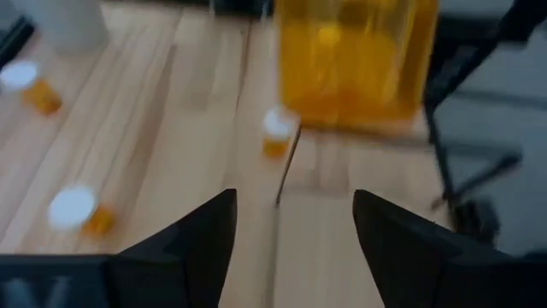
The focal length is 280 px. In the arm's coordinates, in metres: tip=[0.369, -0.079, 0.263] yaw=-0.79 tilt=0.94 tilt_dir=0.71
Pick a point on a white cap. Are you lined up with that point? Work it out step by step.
White cap: pixel (73, 205)
Where the gripper would land if lowered straight down: (262, 295)
Gap right in the image ≈ -0.212 m
Gap up in the image ≈ 0.075 m
Image right, in the arm's axes = (cos(yaw), sin(yaw)) = (cos(-0.79), sin(-0.79)) = (0.704, -0.710)
Image up, in the arm's axes = (-sin(yaw), cos(yaw)) = (0.710, 0.704)
Move = gap right × image right + gap up × image up = -0.212 × (0.704, -0.710) + 0.075 × (0.710, 0.704) = (-0.096, 0.203) m
New position = tip + move = (0.369, -0.079) + (-0.096, 0.203) = (0.273, 0.124) m
Distance to move = √((-0.096)² + 0.203²) = 0.225 m
Lined up (within 0.02 m)? 0.225 ≥ 0.02, so no
